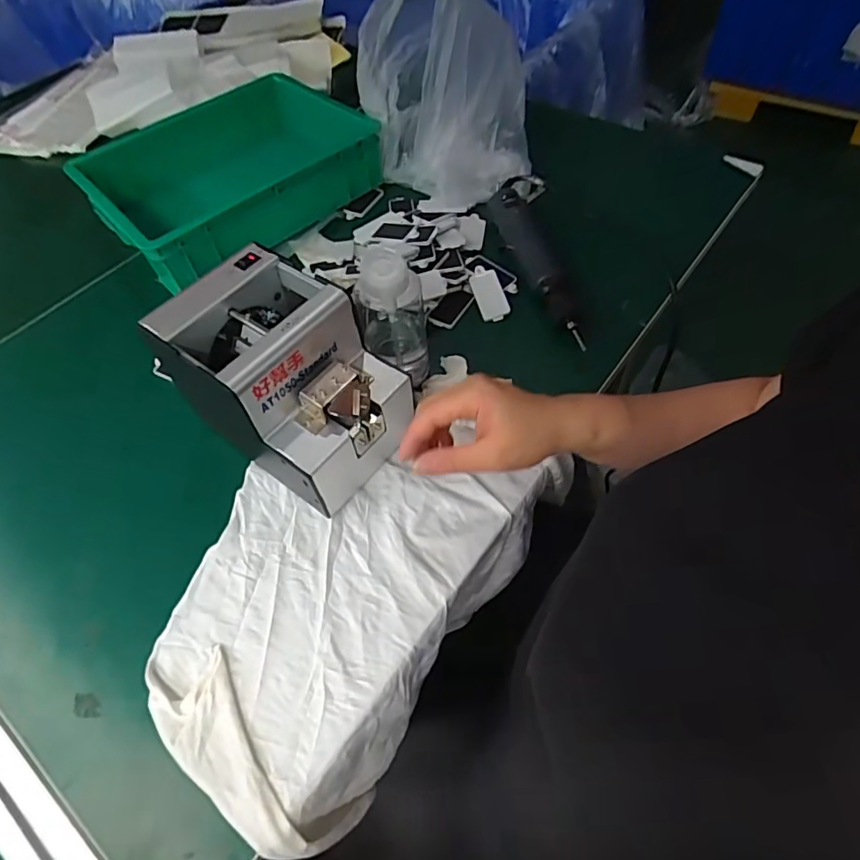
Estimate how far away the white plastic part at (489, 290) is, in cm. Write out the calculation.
Endpoints: (477, 266), (499, 320)
Physical size ≈ 6.9 cm
Size in the image = √((499 − 477)² + (320 − 266)²) = 58 px
Focal length ≈ 540 px
Distance = focal length × physical size ÷ size in the image = 540 × 6.9 ÷ 58 = 64.2 cm
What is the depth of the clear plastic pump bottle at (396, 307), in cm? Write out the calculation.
Endpoints: (394, 250), (414, 387)
Physical size ≈ 13.4 cm
Size in the image = √((414 − 394)² + (387 − 250)²) = 138 px
Distance = focal length × physical size ÷ size in the image = 540 × 13.4 ÷ 138 = 52.4 cm
